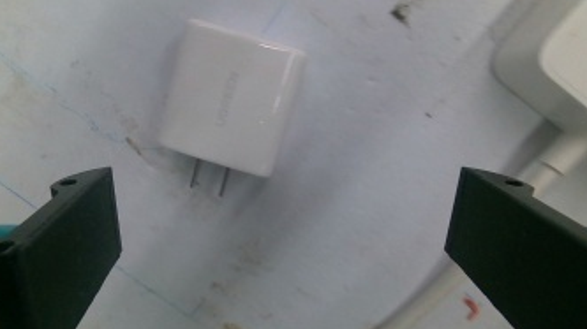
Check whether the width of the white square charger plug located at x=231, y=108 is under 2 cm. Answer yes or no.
no
